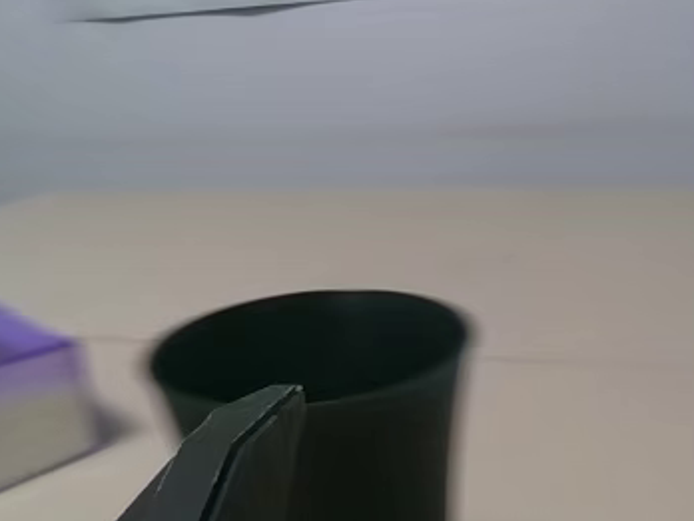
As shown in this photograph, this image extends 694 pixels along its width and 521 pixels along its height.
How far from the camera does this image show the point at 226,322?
22.8cm

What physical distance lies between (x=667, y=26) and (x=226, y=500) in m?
1.479

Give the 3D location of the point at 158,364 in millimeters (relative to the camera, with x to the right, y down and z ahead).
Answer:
(-47, 26, 201)

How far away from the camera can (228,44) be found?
1.654 metres

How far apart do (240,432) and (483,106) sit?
4.836 feet

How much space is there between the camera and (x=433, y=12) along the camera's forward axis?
1.509m

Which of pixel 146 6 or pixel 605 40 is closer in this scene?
pixel 605 40

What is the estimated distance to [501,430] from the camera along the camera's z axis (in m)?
0.386

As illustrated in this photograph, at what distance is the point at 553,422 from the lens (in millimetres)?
391

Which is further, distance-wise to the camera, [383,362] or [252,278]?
[252,278]

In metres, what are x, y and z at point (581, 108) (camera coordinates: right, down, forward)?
(0.437, -0.281, 1.459)

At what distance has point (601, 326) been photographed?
1.695ft

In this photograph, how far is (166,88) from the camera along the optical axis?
1720mm

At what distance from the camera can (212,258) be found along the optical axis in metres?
0.769

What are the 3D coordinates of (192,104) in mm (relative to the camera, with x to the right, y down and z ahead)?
(-314, -318, 1711)

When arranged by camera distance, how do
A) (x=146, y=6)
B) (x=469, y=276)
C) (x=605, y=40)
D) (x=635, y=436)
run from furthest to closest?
(x=146, y=6) > (x=605, y=40) > (x=469, y=276) > (x=635, y=436)

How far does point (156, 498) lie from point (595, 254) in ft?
2.148

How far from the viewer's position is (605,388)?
0.424 m

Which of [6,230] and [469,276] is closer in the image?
[469,276]

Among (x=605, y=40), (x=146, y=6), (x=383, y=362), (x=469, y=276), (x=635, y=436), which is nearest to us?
(x=383, y=362)

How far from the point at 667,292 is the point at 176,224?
0.576 m

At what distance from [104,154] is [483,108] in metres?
0.838

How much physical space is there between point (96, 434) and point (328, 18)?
1292 mm
